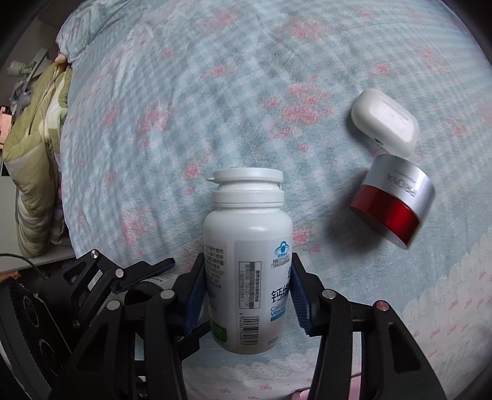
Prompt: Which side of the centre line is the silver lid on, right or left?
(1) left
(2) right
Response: (2)

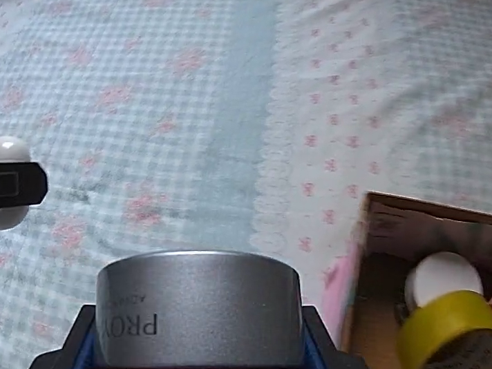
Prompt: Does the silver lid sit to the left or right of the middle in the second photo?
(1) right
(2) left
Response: (2)

